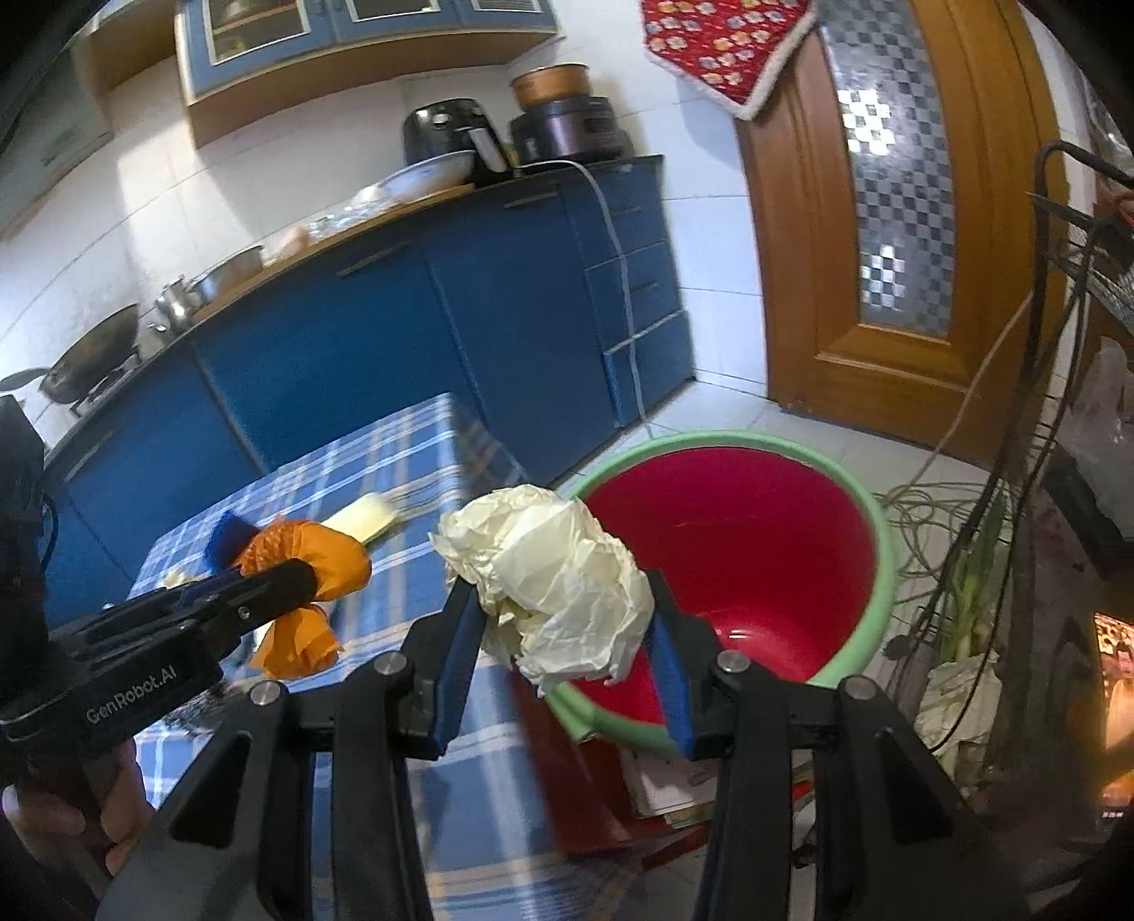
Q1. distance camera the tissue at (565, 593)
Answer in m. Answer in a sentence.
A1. Seen from the camera, the tissue at (565, 593) lies at a depth of 0.098 m.

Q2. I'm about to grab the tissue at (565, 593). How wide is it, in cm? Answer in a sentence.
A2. The width across the tissue at (565, 593) works out to 4.0 cm.

